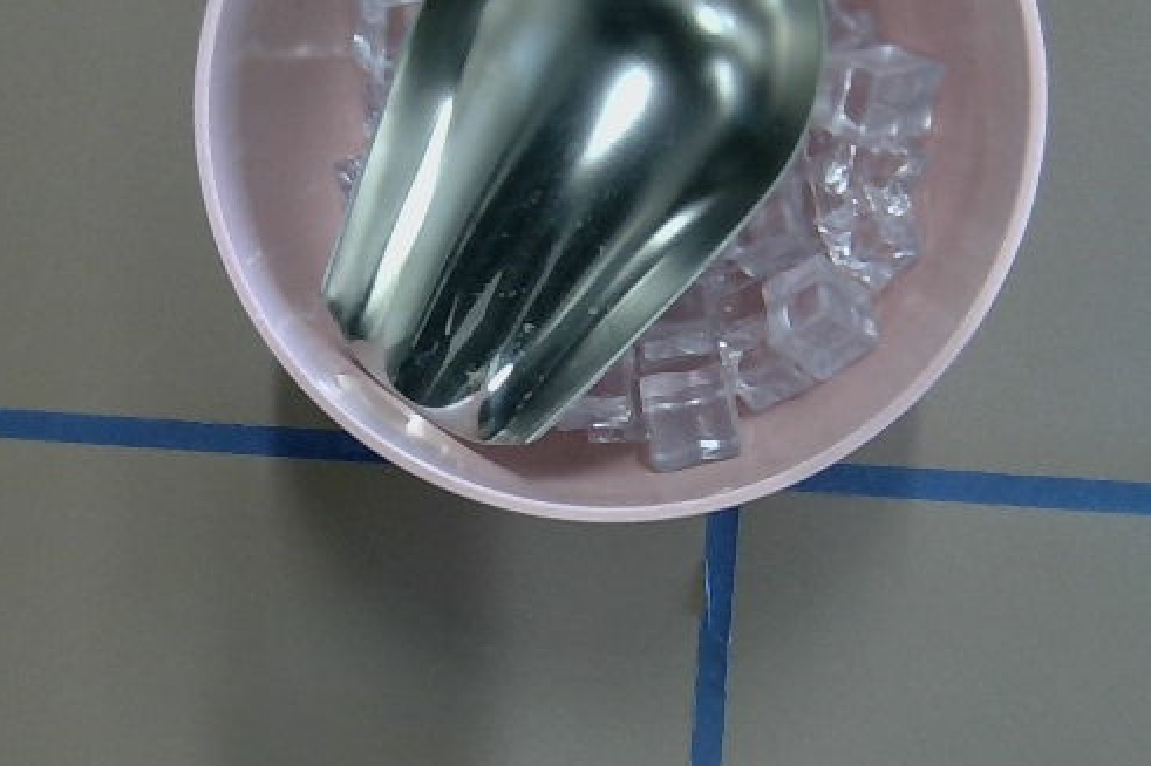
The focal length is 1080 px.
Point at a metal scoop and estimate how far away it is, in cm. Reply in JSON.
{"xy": [596, 113], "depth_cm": 27.3}
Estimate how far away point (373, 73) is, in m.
0.32
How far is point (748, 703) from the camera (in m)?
0.35
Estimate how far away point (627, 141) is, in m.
0.27
